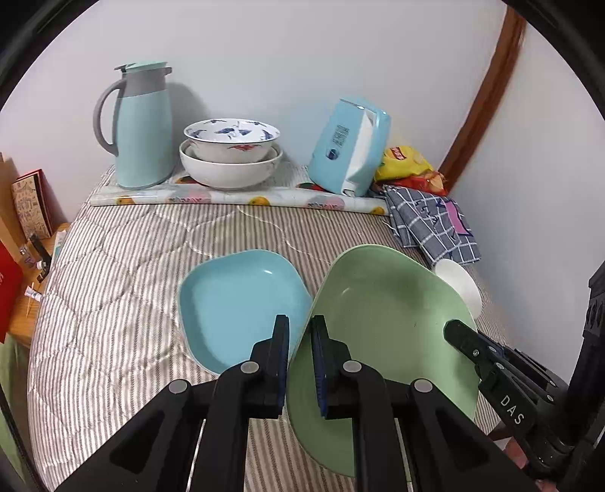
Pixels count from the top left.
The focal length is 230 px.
Operator: Of point column 404, row 170 and point column 269, row 305, which lies nearer to the camera?
Robot: Point column 269, row 305, by the look of it.
Operator: Next, the distance between point column 317, row 229 and point column 404, row 170.
Robot: About 12.3 in, straight-line.
Operator: What's the depth of point column 180, row 98 in this frame?
Robot: It's roughly 14.1 in from the lens.
Operator: What depth does the camera see point column 323, row 184 at?
Robot: Its depth is about 18.7 in.
Operator: ok so point column 317, row 229 and point column 469, row 262, which one is further away from the camera in this shot
Robot: Point column 469, row 262, it's more distant.
